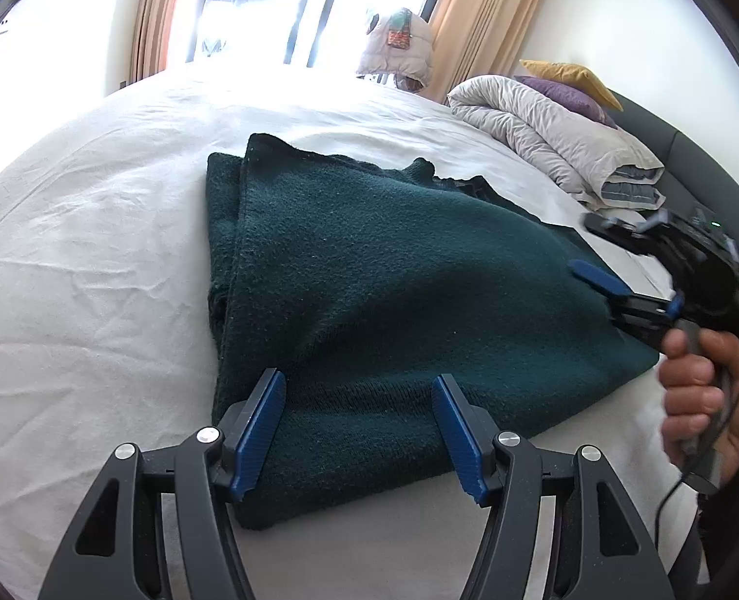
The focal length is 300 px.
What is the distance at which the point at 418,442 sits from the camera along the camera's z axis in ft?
0.343

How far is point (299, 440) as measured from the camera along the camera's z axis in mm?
97

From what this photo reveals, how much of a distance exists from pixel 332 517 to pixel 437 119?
1045 millimetres

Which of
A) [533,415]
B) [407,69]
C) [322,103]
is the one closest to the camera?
[533,415]

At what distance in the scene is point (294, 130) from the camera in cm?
35.9

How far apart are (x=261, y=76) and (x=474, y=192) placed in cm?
68.5

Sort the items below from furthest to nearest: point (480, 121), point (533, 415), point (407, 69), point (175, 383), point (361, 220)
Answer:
point (407, 69) → point (480, 121) → point (361, 220) → point (533, 415) → point (175, 383)

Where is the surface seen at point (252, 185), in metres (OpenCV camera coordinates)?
(-0.076, -0.075, 0.179)

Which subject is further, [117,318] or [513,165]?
[513,165]

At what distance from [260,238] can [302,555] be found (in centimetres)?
14.1

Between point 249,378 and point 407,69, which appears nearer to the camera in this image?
point 249,378

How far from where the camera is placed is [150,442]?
84mm

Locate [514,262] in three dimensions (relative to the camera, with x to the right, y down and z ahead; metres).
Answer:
(0.113, -0.029, 0.216)

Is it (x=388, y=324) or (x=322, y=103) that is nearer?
(x=388, y=324)

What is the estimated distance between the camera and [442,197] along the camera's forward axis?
0.239m

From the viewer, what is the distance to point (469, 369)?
144 millimetres

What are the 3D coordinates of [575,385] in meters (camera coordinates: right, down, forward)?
(0.135, 0.055, 0.158)

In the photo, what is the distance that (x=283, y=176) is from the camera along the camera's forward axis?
0.199 m

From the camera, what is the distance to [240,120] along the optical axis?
1.087 feet

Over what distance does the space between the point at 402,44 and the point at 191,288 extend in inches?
88.44

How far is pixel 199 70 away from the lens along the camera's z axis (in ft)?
1.836

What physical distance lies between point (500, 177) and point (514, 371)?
55.8 centimetres
